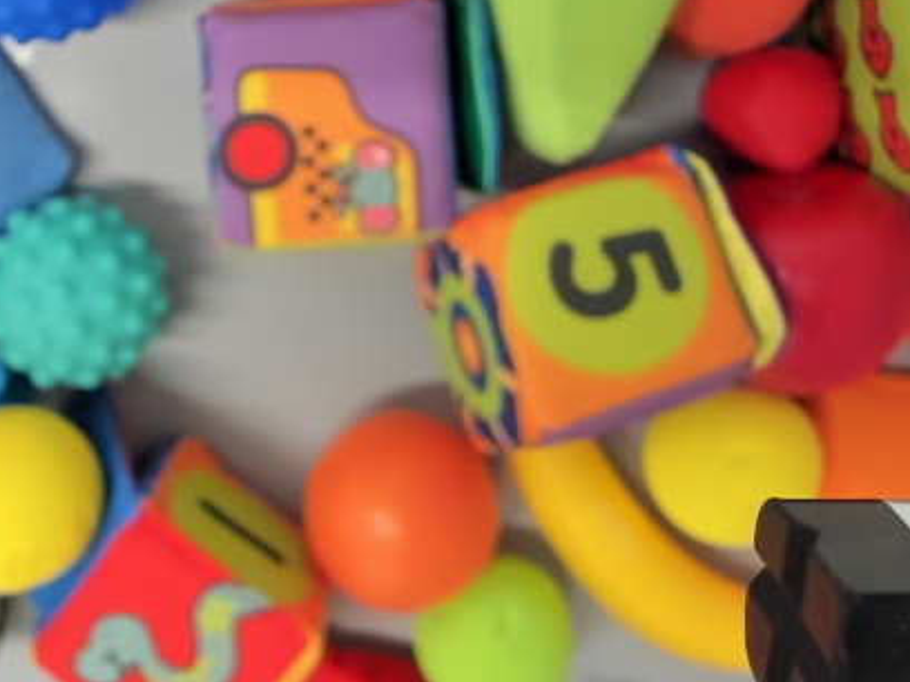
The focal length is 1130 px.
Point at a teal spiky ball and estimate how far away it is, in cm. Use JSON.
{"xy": [70, 290], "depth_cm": 38.2}
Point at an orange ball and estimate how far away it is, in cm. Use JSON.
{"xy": [400, 507], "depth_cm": 39.2}
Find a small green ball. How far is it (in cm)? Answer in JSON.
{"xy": [494, 636], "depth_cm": 41.5}
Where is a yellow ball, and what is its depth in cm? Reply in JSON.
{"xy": [10, 500], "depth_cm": 36.9}
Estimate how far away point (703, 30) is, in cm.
38.0
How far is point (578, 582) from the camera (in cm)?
46.8
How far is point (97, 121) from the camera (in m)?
0.429
